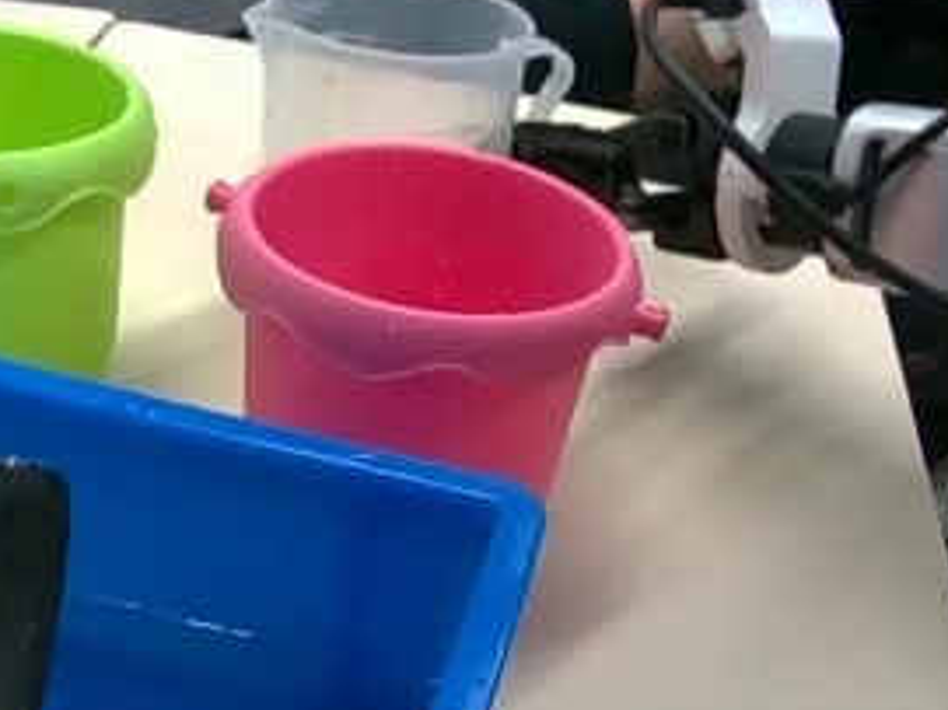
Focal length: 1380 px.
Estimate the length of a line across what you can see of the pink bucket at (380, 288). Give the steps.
Physical span ≈ 10.1 cm
Edge pixels: (218, 245), (600, 348)
Apparent span = sqrt((600 - 218)^2 + (348 - 245)^2) = 396 px
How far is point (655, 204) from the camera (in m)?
0.485
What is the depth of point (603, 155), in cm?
48.0
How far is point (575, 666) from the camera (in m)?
0.391
